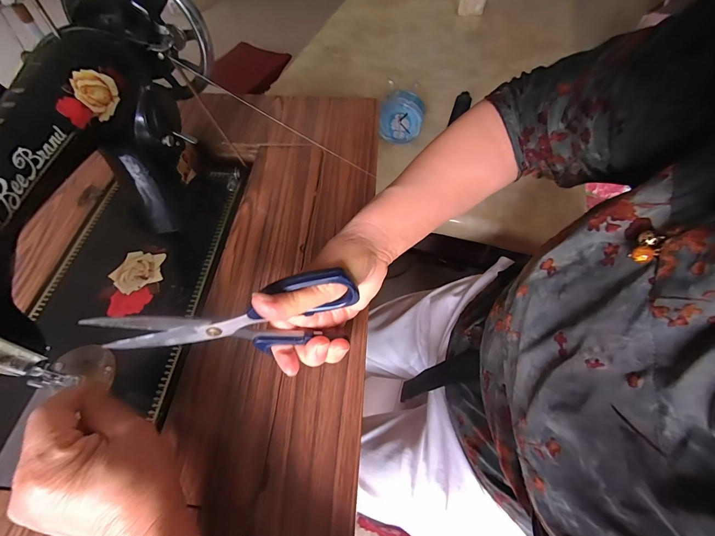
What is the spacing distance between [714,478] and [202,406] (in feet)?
1.117

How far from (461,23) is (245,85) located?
0.951 meters

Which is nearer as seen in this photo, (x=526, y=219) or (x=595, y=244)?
(x=595, y=244)

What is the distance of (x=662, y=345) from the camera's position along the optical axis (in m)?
0.184

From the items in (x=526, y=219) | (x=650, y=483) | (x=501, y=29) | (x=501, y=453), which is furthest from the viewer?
(x=501, y=29)

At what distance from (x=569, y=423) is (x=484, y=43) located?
1.226 m

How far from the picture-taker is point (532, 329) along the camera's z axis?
249 mm

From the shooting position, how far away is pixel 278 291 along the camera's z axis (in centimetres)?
21.8

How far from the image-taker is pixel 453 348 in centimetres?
41.5

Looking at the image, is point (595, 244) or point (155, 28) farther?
point (155, 28)

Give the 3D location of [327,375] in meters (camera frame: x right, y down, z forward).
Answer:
(-0.027, 0.098, 0.305)

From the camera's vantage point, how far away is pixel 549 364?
22.9cm

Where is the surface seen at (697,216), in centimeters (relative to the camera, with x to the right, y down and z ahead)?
(18.2, -2.7, 17.8)

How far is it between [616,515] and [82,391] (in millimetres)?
336

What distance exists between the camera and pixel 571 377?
215mm

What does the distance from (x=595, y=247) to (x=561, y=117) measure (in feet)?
0.345

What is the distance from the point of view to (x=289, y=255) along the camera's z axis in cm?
37.6

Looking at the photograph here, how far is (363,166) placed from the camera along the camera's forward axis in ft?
1.467

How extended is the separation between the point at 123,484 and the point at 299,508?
0.405 feet

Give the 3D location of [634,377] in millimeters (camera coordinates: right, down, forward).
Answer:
(161, 64, 193)

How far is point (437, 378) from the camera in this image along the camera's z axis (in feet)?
1.378

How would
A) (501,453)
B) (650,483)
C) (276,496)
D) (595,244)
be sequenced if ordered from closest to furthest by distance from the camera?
(650,483) → (595,244) → (276,496) → (501,453)
